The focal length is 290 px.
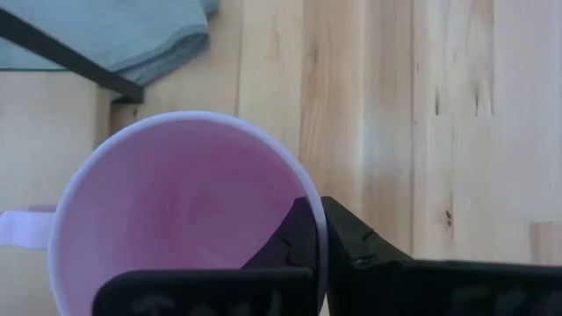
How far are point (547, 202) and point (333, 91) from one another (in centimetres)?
16.1

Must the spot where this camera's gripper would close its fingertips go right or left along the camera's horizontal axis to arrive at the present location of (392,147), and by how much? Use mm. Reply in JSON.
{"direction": "right", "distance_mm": 65}

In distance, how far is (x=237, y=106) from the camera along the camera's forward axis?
0.20 m

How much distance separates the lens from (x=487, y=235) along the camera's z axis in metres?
0.19

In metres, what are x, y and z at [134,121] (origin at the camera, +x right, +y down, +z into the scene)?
(-0.108, -0.027, 0.208)

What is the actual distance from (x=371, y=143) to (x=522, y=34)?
12.7 cm

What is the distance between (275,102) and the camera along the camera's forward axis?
0.20 metres

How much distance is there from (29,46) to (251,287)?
14.5 cm

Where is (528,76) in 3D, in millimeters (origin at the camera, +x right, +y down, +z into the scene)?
(168, -56, 193)

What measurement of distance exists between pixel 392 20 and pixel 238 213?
0.17 meters

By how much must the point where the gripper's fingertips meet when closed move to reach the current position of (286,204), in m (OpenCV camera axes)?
(-0.008, 0.003, 0.024)

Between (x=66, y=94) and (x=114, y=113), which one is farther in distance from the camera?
(x=114, y=113)

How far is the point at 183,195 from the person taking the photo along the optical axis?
0.14m

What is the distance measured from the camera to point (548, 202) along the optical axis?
0.19 metres

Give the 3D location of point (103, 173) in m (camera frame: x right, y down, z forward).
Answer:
(-0.061, 0.005, 0.097)

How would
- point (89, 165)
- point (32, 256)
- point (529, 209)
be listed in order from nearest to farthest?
point (89, 165), point (32, 256), point (529, 209)

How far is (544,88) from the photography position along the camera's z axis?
192 millimetres

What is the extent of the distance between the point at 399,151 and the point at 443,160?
0.03 meters

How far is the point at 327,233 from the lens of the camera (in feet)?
0.26

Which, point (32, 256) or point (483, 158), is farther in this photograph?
point (483, 158)

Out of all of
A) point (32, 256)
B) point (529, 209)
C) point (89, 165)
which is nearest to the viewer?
point (89, 165)

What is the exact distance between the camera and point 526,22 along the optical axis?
0.637ft

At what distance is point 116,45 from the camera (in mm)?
198

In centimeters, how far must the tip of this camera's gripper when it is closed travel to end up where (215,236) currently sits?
5.8

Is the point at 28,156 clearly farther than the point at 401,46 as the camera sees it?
No

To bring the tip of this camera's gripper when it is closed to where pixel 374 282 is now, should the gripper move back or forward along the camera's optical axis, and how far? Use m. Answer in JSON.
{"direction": "back", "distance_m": 0.060}

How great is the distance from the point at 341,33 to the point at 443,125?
9.6 cm
